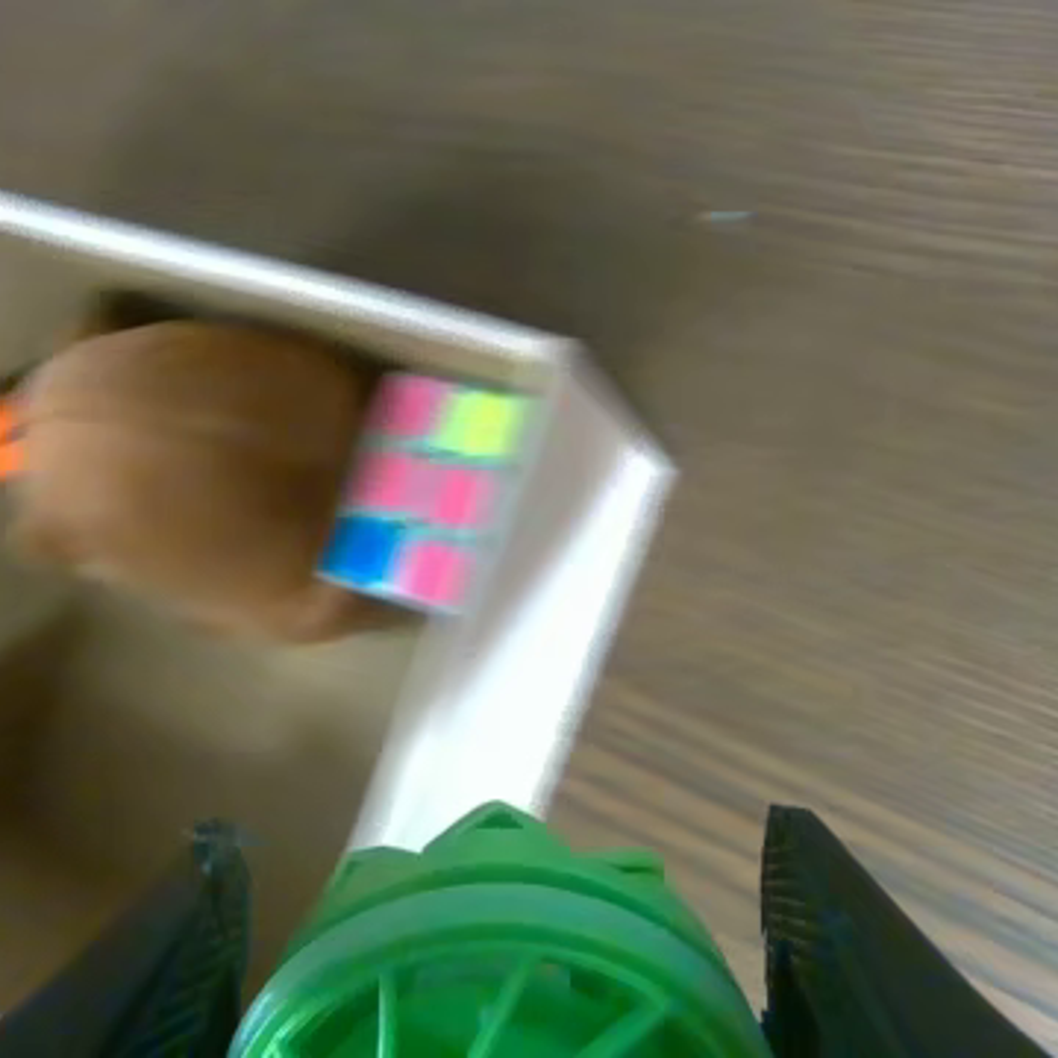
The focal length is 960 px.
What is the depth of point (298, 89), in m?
0.355
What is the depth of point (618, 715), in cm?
26.7
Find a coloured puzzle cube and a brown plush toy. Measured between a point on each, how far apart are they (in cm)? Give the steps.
Coloured puzzle cube: at (412, 533), depth ≈ 21.9 cm
Brown plush toy: at (192, 415), depth ≈ 21.3 cm
Gap in the image plane ≈ 5.6 cm
Depth gap = 21.9 − 21.3 = 0.6 cm
Distance = √(gap in the image plane² + depth gap²) = √(5.6² + 0.6²) = 5.6 cm
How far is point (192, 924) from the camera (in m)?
0.070
